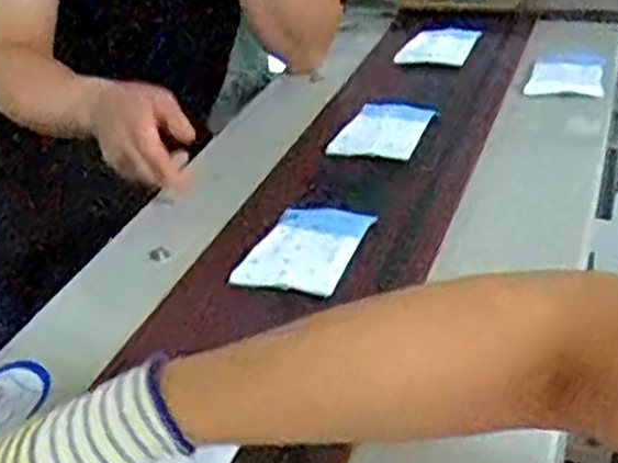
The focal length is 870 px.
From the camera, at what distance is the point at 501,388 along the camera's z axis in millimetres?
383

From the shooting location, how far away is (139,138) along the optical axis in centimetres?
80.3

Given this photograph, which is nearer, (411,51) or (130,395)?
(130,395)

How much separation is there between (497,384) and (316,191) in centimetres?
58.8

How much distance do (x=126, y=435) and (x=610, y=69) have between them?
1010mm

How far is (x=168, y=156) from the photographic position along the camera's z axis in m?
0.829

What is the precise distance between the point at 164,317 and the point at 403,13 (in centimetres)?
73.1

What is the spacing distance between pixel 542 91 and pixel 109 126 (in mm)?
525

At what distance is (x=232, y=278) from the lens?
71.9 centimetres

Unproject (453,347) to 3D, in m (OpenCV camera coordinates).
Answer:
(0.063, 0.051, 0.380)

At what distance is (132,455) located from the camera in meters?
0.396

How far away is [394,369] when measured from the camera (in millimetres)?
391

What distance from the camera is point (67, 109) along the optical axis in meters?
0.871

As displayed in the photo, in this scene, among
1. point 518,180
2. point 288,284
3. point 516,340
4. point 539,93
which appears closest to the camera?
point 516,340

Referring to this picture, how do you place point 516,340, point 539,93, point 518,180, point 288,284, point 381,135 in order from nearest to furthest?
point 516,340, point 288,284, point 381,135, point 539,93, point 518,180

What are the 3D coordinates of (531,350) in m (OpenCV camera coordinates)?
(0.094, 0.051, 0.370)

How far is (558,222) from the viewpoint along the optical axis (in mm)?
1355

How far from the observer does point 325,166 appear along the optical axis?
3.061ft

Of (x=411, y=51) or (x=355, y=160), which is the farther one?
(x=411, y=51)

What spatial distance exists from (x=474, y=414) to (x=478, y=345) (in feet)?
0.121

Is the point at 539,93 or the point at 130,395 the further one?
the point at 539,93

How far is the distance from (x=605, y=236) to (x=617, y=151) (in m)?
0.213

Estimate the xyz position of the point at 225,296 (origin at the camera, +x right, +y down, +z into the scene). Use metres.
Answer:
(-0.069, 0.054, 0.717)
